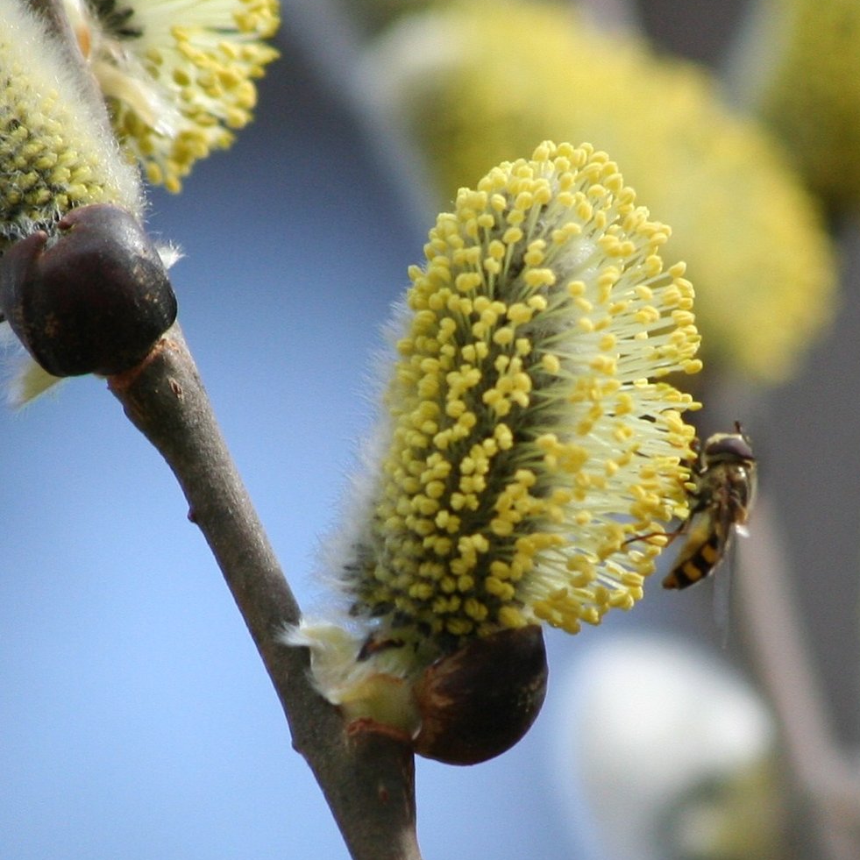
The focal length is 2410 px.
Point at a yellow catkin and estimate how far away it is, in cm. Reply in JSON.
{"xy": [529, 408], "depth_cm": 12.3}
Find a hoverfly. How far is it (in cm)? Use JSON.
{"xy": [714, 506], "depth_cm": 14.0}
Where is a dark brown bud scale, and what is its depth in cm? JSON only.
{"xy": [481, 697], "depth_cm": 12.1}
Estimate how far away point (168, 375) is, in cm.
11.9
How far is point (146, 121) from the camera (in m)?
0.13
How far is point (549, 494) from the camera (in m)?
0.12
